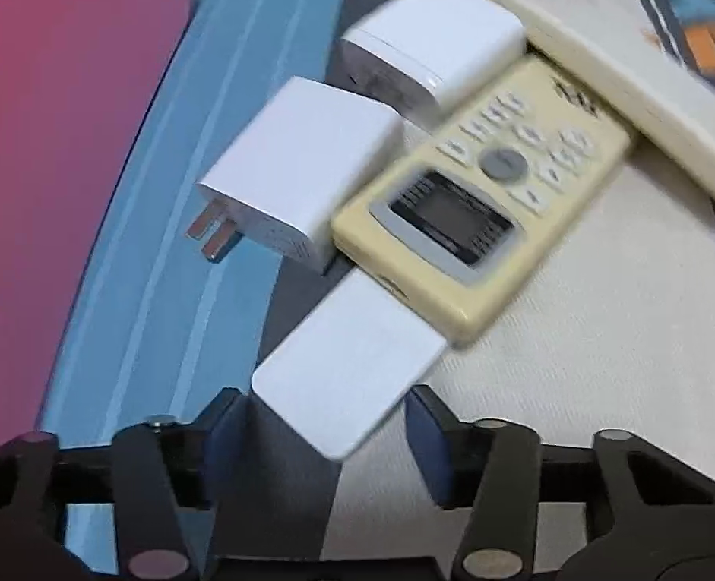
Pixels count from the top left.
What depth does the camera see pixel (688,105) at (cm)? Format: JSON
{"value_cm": 16.7}
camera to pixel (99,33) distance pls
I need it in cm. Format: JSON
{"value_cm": 18.8}
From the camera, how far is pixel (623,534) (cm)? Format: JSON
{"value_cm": 6.1}
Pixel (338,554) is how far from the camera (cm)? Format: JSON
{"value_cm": 14.3}
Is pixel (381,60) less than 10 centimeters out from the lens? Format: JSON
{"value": false}
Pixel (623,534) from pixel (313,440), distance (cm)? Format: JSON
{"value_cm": 10.5}
